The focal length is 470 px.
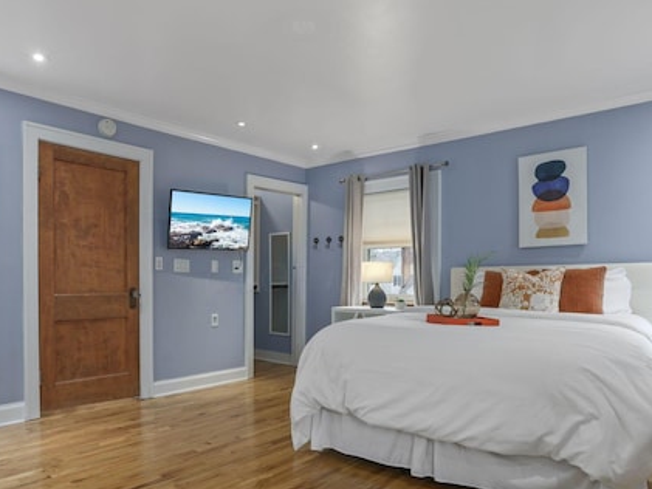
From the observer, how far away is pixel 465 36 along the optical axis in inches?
118

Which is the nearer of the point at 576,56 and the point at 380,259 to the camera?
the point at 576,56

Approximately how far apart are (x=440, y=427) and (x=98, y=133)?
11.7 feet

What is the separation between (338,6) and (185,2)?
31.9 inches

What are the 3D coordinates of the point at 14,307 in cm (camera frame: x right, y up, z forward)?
(-234, -47, 343)

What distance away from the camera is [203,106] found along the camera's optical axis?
4.06 m

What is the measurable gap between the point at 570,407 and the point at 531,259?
2.51m

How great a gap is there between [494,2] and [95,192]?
329 cm

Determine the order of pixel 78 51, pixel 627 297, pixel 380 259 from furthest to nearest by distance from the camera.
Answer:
pixel 380 259, pixel 627 297, pixel 78 51

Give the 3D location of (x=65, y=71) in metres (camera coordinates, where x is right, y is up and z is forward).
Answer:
(-1.84, 1.21, 3.35)

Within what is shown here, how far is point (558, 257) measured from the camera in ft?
13.8

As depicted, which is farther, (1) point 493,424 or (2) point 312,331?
(2) point 312,331

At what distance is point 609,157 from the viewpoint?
403 cm

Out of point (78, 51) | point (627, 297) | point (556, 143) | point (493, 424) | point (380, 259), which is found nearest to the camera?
point (493, 424)

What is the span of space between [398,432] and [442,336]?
581mm

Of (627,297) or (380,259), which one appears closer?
(627,297)

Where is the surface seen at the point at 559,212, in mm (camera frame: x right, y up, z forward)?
(2001, 259, 4196)

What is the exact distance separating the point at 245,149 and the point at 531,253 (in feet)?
10.1

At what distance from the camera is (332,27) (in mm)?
2844

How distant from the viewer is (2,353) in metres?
3.34

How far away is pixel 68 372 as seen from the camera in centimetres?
377

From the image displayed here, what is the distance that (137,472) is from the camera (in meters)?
2.49

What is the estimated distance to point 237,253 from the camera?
5.09 meters
